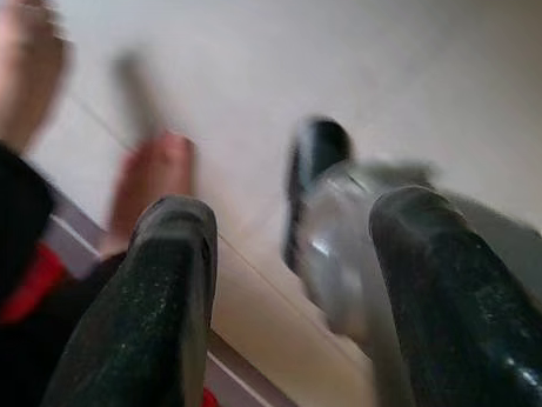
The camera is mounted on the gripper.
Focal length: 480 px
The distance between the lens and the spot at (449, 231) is 0.077 m.
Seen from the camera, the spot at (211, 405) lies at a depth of 0.683 m.
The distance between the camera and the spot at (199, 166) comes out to 0.615 m.
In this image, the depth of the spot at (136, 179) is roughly 0.597 m.
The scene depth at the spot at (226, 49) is 0.583 m.
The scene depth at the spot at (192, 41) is 0.580 m.
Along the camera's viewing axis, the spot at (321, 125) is 0.602 m out.
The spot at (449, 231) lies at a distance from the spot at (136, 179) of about 0.559 m.
